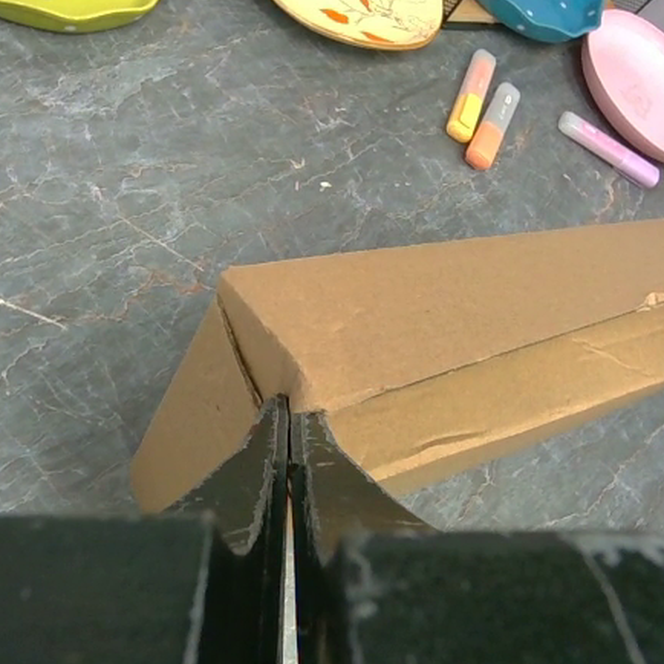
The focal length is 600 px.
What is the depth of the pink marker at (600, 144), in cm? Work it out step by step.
True size ~ 11.8 cm
Edges: (560, 118), (657, 182)
Apparent size = sqrt((657 - 560)**2 + (182 - 118)**2) = 116 px
Distance = focal length * true size / apparent size = 600 * 11.8 / 116 = 61.0 cm
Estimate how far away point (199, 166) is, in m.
0.39
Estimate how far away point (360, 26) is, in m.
0.49
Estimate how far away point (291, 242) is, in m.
0.40
